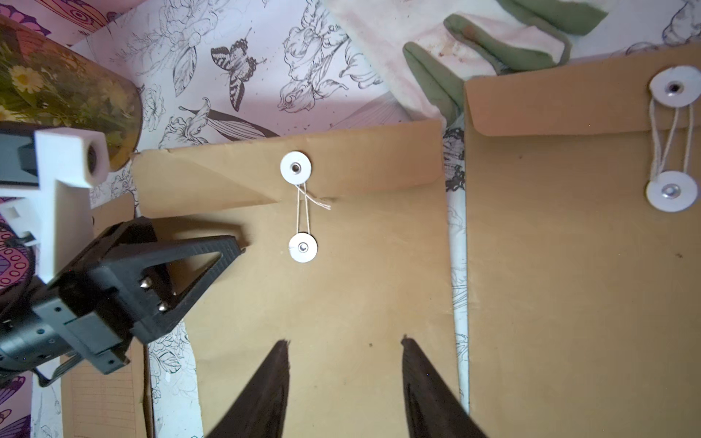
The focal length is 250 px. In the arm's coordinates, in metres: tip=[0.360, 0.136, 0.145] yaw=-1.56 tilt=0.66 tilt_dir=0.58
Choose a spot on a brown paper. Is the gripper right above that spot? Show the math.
Brown paper: pixel (585, 274)
Spot straight below the gripper: (402, 290)
Gap right in the image ≈ 0.126 m
Gap up in the image ≈ 0.020 m
Image right, in the arm's axes = (cos(yaw), sin(yaw)) = (cos(-1.56), sin(-1.56)) = (0.011, -1.000)
Image up, in the arm's axes = (-sin(yaw), cos(yaw)) = (1.000, 0.011)
Move = gap right × image right + gap up × image up = 0.126 × (0.011, -1.000) + 0.020 × (1.000, 0.011) = (0.021, -0.126) m
Goal = tip + move = (0.360, 0.136) + (0.021, -0.126) = (0.381, 0.010) m
Distance to move = √(0.021² + (-0.126)²) = 0.128 m
Lined up (within 0.02 m)? 0.128 ≥ 0.02, so no
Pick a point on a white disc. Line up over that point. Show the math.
White disc: pixel (303, 244)
Spot straight below the gripper: (402, 290)
Gap right in the image ≈ -0.077 m
Gap up in the image ≈ 0.036 m
Image right, in the arm's axes = (cos(yaw), sin(yaw)) = (cos(-1.56), sin(-1.56)) = (0.011, -1.000)
Image up, in the arm's axes = (-sin(yaw), cos(yaw)) = (1.000, 0.011)
Move = gap right × image right + gap up × image up = -0.077 × (0.011, -1.000) + 0.036 × (1.000, 0.011) = (0.035, 0.077) m
Goal = tip + move = (0.360, 0.136) + (0.035, 0.077) = (0.395, 0.213) m
Distance to move = √(0.035² + 0.077²) = 0.085 m
Lined up before the move (within 0.02 m)? 0.085 ≥ 0.02, so no
